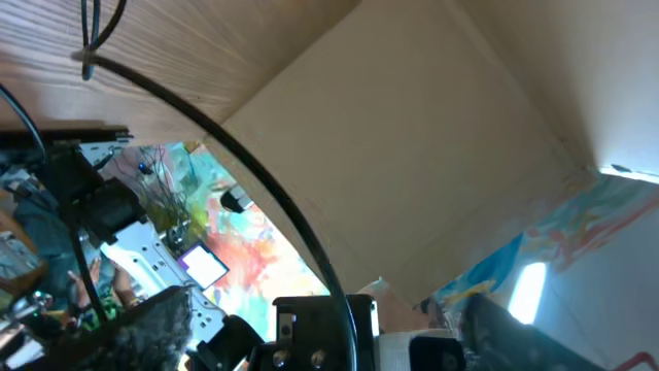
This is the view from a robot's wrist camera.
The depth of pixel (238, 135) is 96.5 cm.
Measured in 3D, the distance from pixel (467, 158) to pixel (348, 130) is 33.2 cm.
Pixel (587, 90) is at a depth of 66.4 cm.
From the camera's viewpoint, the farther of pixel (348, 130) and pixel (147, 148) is pixel (147, 148).
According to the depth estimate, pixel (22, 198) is 44.7 cm from the camera.
